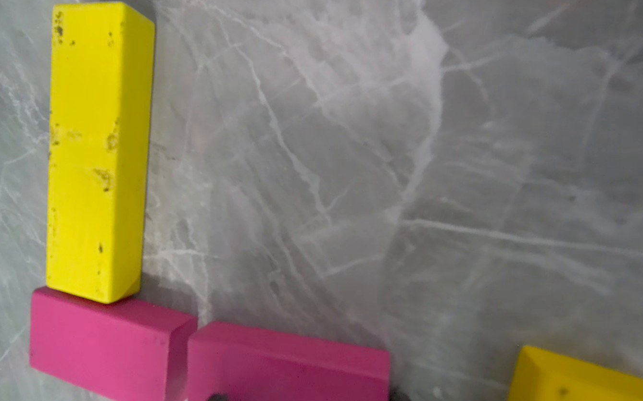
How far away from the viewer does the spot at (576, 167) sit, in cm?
about 8.7 cm
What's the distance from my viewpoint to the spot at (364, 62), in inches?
about 3.8 in
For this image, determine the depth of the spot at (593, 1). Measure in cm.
about 8.7 cm
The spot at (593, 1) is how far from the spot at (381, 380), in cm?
about 10.0 cm
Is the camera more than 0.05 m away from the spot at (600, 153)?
yes
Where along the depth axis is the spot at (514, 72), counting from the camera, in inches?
about 3.5 in
